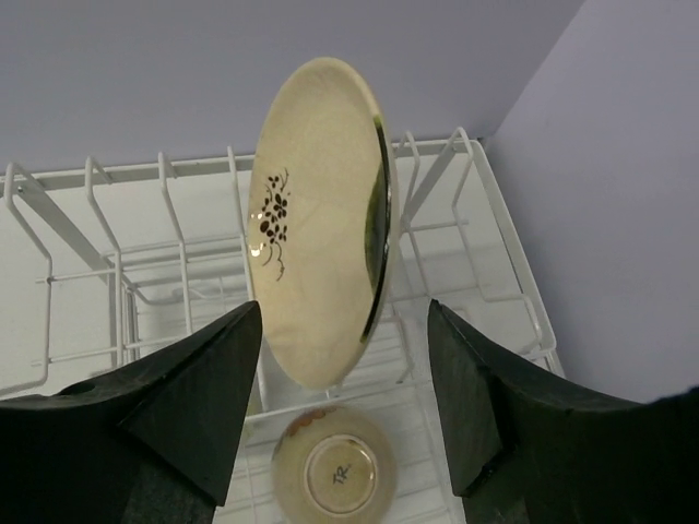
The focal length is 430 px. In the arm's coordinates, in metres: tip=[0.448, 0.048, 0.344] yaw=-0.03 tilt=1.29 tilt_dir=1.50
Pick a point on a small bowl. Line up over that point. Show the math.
Small bowl: pixel (333, 461)
Spot straight below the gripper: (335, 334)
Offset right in the image ≈ 0.015 m
Offset up in the image ≈ -0.055 m
Image right, in the arm's axes = (cos(yaw), sin(yaw)) = (cos(-0.03), sin(-0.03)) = (1.000, -0.030)
Image up, in the arm's axes = (-sin(yaw), cos(yaw)) = (0.030, 1.000)
Move = offset right · image right + offset up · image up = 0.015 · (1.000, -0.030) + (-0.055) · (0.030, 1.000) = (0.013, -0.055) m
Goal = tip + move = (0.448, 0.048) + (0.013, -0.055) = (0.461, -0.007) m
Length of the move = √(0.013² + (-0.055)²) = 0.057 m
Lined up already (within 0.02 m)? 0.057 ≥ 0.02, so no
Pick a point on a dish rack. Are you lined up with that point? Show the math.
Dish rack: pixel (91, 302)
Spot straight below the gripper: (335, 334)
Offset right in the image ≈ -0.242 m
Offset up in the image ≈ 0.095 m
Image right, in the arm's axes = (cos(yaw), sin(yaw)) = (cos(-0.03), sin(-0.03)) = (1.000, -0.030)
Image up, in the arm's axes = (-sin(yaw), cos(yaw)) = (0.030, 1.000)
Move = offset right · image right + offset up · image up = -0.242 · (1.000, -0.030) + 0.095 · (0.030, 1.000) = (-0.239, 0.102) m
Goal = tip + move = (0.448, 0.048) + (-0.239, 0.102) = (0.209, 0.150) m
Length of the move = √((-0.239)² + 0.102²) = 0.260 m
Lined up (within 0.02 m)? 0.260 ≥ 0.02, so no
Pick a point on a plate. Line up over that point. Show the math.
Plate: pixel (321, 206)
Spot straight below the gripper: (335, 334)
Offset right in the image ≈ -0.008 m
Offset up in the image ≈ 0.064 m
Image right, in the arm's axes = (cos(yaw), sin(yaw)) = (cos(-0.03), sin(-0.03)) = (1.000, -0.030)
Image up, in the arm's axes = (-sin(yaw), cos(yaw)) = (0.030, 1.000)
Move = offset right · image right + offset up · image up = -0.008 · (1.000, -0.030) + 0.064 · (0.030, 1.000) = (-0.006, 0.064) m
Goal = tip + move = (0.448, 0.048) + (-0.006, 0.064) = (0.442, 0.112) m
Length of the move = √((-0.006)² + 0.064²) = 0.064 m
Lined up already (within 0.02 m)? 0.064 ≥ 0.02, so no
